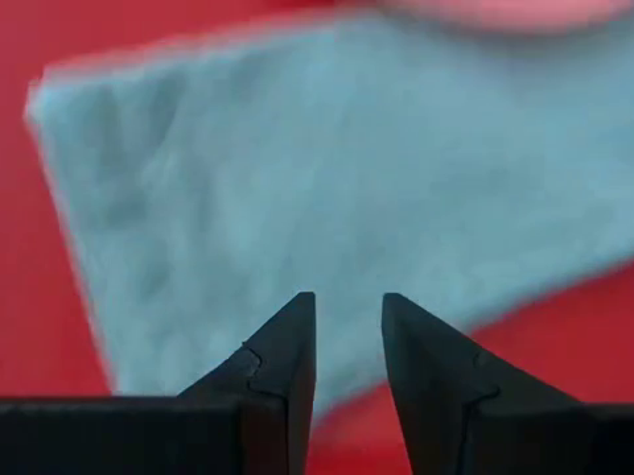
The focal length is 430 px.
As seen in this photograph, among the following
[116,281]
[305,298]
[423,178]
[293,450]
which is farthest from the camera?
[423,178]

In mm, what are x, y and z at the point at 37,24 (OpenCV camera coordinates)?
(-86, -66, 131)

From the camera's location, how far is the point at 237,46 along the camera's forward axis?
0.453 feet

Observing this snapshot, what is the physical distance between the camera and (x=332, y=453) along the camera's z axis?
0.142 metres

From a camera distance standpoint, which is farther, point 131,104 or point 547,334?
point 547,334

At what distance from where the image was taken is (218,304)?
13.4cm

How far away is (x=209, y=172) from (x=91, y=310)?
0.055 metres

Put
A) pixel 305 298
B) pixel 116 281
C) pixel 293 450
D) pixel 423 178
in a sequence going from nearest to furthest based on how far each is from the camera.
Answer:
pixel 293 450 → pixel 305 298 → pixel 116 281 → pixel 423 178

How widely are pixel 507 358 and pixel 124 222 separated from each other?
0.464ft

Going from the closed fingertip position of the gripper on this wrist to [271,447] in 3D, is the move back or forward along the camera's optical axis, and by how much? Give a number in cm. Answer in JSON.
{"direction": "back", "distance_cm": 5.7}

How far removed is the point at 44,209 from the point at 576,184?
0.614 feet

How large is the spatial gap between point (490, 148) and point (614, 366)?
0.327 ft

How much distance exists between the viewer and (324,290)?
141 mm

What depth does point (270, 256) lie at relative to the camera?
13.7 centimetres

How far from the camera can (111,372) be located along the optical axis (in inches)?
5.03

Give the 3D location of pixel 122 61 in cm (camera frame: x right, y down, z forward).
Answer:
(-6.1, -5.5, 13.3)

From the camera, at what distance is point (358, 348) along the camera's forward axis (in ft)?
0.470

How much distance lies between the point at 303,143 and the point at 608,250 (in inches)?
4.98

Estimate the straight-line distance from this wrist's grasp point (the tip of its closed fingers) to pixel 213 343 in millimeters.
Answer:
50

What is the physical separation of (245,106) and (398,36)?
60 millimetres

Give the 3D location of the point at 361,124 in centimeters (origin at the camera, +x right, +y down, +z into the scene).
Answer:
(1.5, -3.8, 14.5)

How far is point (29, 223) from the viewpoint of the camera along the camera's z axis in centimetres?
12.8

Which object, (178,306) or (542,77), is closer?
(178,306)

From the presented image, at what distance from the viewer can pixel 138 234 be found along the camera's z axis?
0.422ft

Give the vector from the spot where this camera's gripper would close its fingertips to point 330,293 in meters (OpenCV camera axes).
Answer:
(-0.005, -0.001, 0.032)

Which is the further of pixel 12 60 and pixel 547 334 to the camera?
pixel 547 334

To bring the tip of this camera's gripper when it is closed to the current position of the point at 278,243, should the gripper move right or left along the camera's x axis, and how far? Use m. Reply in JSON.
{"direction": "left", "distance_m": 0.022}
